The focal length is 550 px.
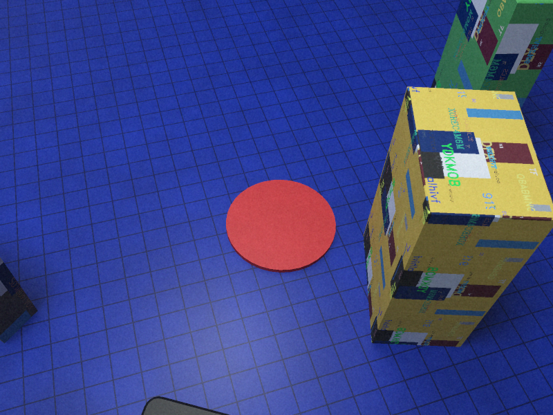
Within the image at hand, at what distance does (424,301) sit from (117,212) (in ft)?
0.87

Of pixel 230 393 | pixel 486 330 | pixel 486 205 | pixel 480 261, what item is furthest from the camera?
pixel 486 330

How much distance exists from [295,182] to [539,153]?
242 mm

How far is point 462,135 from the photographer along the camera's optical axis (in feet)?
1.01

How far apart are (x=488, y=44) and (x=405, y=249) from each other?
0.641ft

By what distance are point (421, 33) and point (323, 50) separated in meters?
0.12

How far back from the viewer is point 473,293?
0.34m

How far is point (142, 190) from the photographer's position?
0.48 metres

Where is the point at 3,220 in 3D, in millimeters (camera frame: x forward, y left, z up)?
(460, 230, -11)

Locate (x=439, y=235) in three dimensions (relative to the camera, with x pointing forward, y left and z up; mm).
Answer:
(291, -86, -15)

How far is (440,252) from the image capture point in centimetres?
30.4

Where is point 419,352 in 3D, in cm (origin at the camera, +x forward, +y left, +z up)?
(40.5, -10.6, -10.7)

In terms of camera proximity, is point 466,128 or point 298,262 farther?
point 298,262

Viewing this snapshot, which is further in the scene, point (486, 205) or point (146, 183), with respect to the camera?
point (146, 183)

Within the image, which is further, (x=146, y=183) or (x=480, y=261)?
(x=146, y=183)

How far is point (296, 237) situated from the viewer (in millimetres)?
456

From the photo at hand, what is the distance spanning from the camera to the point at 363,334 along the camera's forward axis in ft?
1.35

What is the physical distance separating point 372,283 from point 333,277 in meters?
0.04

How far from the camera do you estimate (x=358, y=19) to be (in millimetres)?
649

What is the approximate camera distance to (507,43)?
0.40 metres

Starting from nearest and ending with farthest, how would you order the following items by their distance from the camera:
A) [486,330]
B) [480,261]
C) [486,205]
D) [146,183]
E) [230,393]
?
[486,205], [480,261], [230,393], [486,330], [146,183]

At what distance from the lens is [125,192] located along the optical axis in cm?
48.3

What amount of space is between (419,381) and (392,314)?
0.207 ft
